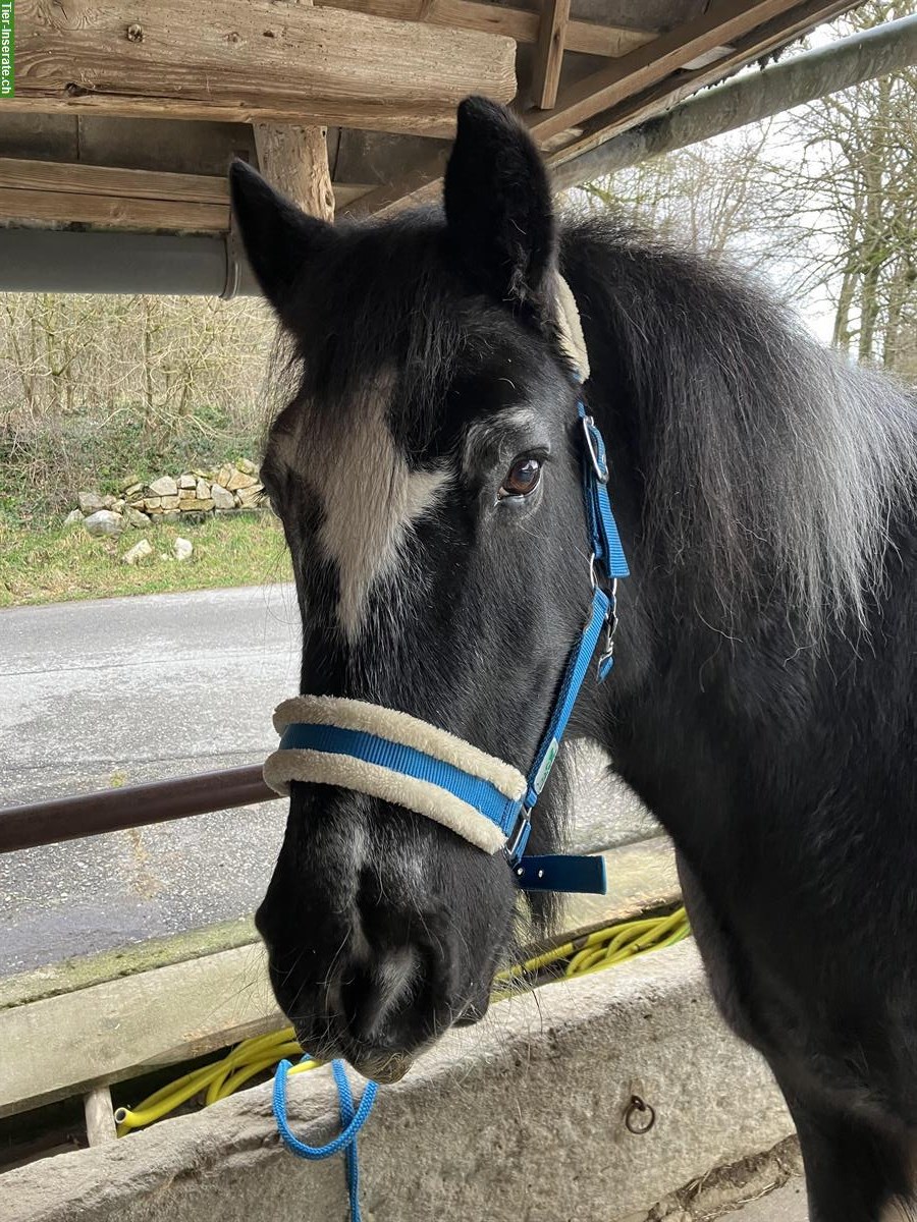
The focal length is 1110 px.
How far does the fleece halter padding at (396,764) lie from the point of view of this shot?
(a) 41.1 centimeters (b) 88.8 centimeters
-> (b)
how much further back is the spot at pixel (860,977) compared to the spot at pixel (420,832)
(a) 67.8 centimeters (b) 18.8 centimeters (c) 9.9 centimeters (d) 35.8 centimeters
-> (b)
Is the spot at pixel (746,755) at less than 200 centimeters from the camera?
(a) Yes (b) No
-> (a)
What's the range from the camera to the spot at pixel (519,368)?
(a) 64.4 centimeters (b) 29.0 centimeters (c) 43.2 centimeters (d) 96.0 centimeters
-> (d)
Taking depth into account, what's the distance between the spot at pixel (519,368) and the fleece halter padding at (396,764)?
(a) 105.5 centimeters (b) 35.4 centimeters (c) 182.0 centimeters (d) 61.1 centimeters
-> (b)
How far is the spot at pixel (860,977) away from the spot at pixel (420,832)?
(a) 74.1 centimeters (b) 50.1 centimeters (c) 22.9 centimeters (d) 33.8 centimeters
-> (b)
